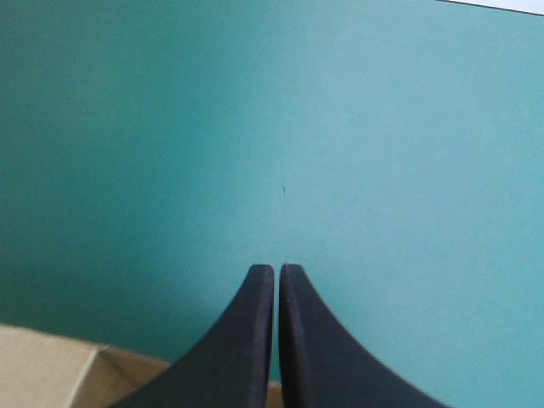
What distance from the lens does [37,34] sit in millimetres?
440

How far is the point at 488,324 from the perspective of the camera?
0.33 m

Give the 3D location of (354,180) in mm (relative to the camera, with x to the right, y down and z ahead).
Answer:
(74, -3, 369)

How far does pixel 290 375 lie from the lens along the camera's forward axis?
0.09m

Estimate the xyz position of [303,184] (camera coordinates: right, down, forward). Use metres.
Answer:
(0.028, 0.001, 0.372)

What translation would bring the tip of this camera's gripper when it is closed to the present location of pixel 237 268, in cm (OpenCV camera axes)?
(-3.0, 3.9, 23.4)

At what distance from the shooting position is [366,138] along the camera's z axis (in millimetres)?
378

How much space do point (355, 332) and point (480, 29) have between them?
302 mm

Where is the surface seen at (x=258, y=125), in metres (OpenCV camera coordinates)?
(-0.011, -0.055, 0.391)

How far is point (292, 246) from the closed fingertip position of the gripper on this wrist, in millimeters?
237

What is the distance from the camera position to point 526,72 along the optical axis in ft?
1.26

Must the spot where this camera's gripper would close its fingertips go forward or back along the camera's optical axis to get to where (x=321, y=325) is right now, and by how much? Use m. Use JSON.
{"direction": "back", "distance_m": 0.036}

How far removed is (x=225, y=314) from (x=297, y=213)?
0.28 meters

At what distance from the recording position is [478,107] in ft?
1.24

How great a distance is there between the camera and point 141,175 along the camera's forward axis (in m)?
0.39

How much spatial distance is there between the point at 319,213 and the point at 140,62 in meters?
0.23

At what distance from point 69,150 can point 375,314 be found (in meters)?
0.31

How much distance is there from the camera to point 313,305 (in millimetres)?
94

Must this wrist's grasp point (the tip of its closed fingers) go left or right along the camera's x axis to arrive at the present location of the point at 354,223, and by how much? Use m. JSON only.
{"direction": "right", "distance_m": 0.070}

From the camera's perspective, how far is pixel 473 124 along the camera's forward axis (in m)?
0.38

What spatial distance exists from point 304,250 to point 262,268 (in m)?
0.25

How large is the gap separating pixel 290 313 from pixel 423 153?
31.3 cm
